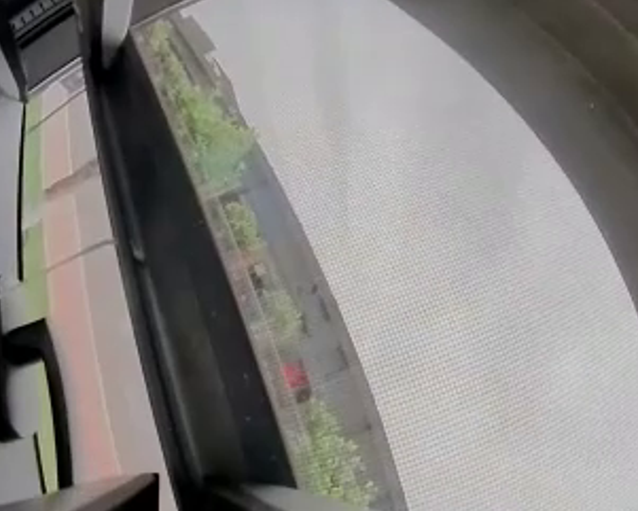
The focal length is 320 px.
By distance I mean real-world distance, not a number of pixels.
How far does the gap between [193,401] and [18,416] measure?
0.14 meters

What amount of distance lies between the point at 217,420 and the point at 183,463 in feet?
0.06

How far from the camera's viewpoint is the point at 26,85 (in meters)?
0.13

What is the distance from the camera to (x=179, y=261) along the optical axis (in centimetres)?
11.5

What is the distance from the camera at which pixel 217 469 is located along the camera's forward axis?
3.54 inches

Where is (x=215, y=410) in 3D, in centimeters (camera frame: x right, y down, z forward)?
(-3.3, 5.3, 9.8)

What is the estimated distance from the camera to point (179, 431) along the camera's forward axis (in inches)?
3.62

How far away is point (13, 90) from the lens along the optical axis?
124mm

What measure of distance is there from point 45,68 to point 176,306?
40.9 cm

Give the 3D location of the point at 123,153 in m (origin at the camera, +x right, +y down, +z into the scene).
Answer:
(-0.087, -0.052, 0.131)

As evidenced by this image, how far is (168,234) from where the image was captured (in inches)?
4.67

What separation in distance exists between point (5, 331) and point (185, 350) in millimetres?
143

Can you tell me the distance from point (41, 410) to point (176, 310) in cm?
14.0

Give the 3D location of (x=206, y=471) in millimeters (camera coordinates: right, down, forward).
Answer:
(-33, 74, 89)

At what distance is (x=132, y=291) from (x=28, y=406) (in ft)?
0.42

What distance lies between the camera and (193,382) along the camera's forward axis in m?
0.10

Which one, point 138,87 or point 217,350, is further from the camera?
point 138,87

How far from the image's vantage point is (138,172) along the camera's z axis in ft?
0.42

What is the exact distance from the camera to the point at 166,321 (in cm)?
10.7
